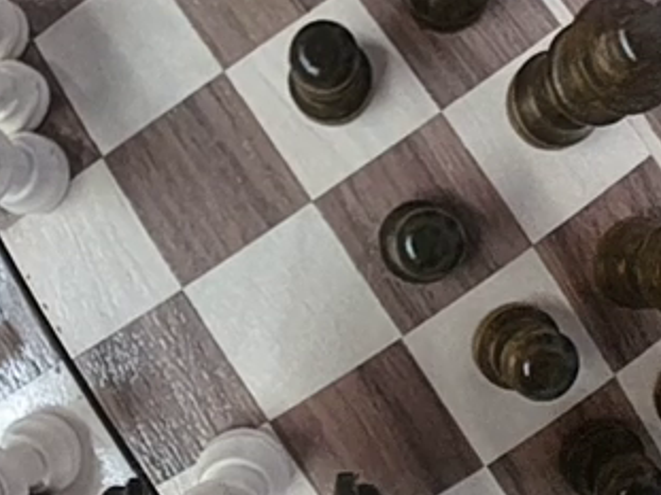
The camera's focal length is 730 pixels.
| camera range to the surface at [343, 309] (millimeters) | 137 |
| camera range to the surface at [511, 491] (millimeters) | 136 |
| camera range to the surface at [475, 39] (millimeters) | 134 |
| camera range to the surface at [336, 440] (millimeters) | 137 |
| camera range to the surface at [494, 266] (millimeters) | 135 |
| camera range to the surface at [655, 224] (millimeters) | 123 |
